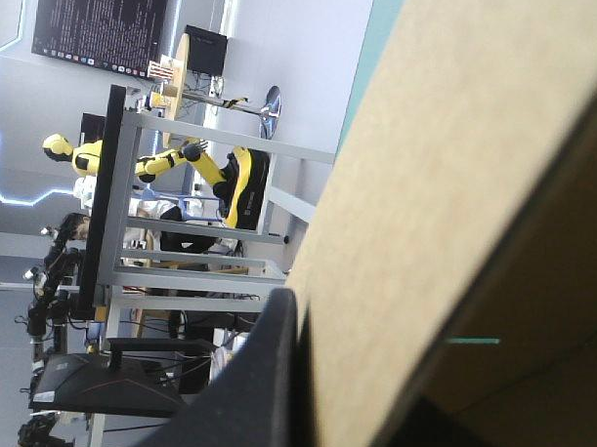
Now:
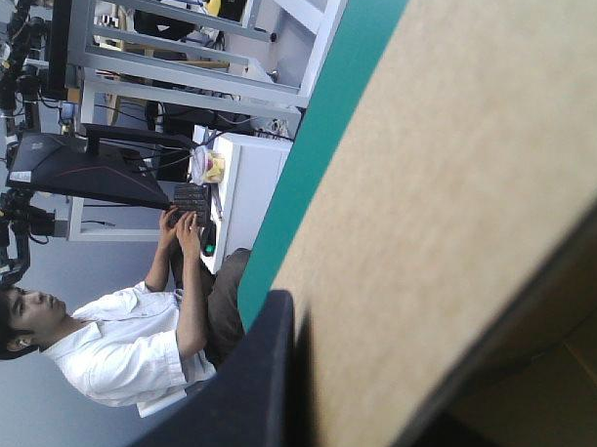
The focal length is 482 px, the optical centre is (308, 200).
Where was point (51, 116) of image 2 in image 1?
[78, 338]
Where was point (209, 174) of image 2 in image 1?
hidden
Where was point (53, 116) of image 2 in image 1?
[79, 337]
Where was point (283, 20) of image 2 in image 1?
[294, 224]
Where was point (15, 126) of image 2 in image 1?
[42, 352]
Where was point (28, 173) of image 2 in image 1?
[52, 393]
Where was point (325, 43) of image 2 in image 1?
hidden
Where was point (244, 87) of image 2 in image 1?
[262, 285]
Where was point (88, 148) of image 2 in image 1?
[111, 363]
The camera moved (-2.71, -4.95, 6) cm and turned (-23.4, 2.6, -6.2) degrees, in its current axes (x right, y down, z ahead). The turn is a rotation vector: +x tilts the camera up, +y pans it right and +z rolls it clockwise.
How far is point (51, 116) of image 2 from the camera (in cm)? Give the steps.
Match in image 1: (78, 338)
Lens distortion: small
Corrected for the turn = (78, 338) rotated by (23.4, -2.6, 6.2) degrees = (53, 112)
Parallax in y = 112 - 116 = -4 px, too small to triangulate
Depth by eye ≈ 261.6 cm
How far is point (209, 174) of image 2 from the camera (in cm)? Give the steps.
Match in image 1: hidden, so can't triangulate
Depth by eye ≈ 176.4 cm
